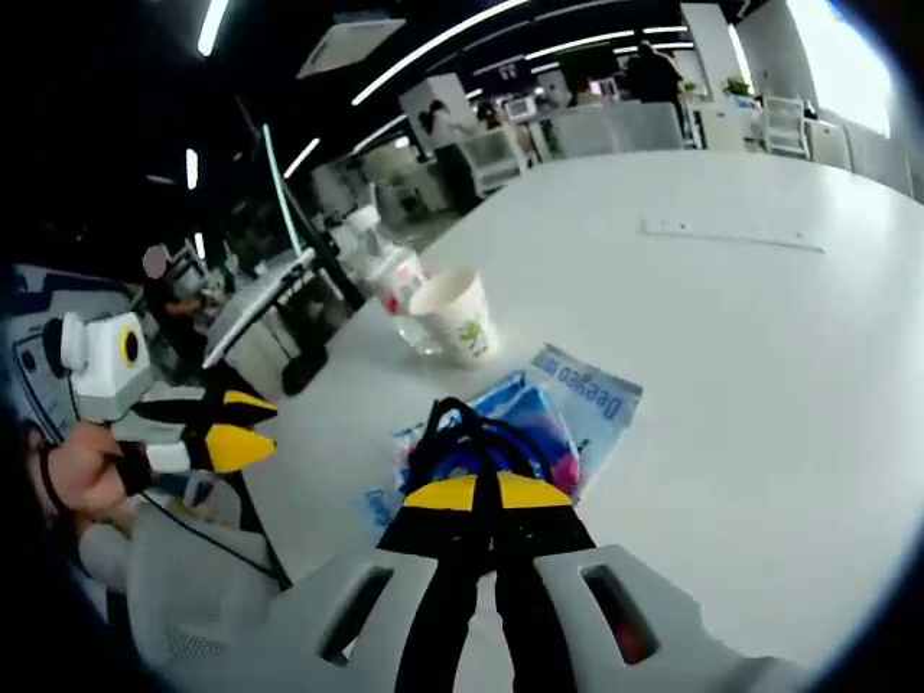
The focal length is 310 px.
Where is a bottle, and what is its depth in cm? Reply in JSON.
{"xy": [390, 267], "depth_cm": 28.3}
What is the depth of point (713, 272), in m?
0.260
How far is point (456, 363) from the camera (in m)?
0.311
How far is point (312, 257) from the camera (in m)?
0.444
